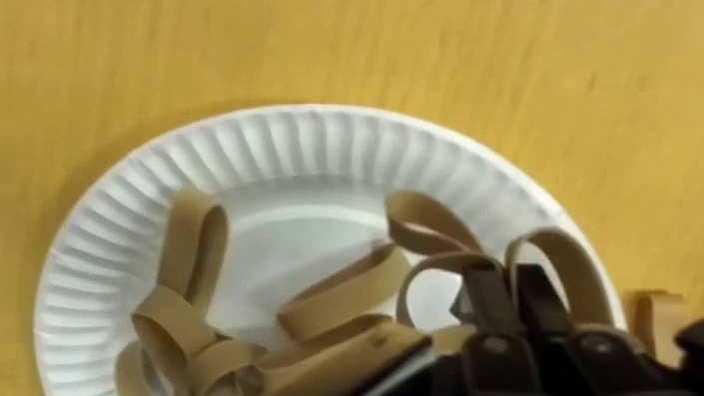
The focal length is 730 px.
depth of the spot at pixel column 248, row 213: 272 millimetres
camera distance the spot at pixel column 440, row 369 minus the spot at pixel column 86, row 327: -159 millimetres
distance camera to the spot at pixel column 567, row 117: 266 millimetres
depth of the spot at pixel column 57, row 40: 260 millimetres
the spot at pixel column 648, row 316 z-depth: 284 millimetres
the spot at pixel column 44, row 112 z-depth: 269 millimetres
